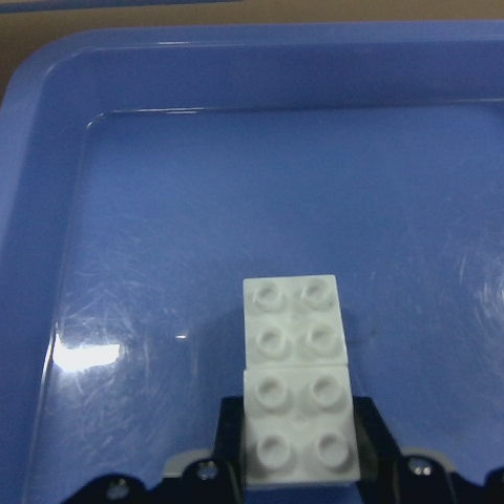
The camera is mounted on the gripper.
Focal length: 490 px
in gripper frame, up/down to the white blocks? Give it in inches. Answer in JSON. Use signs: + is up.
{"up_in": 1.0}
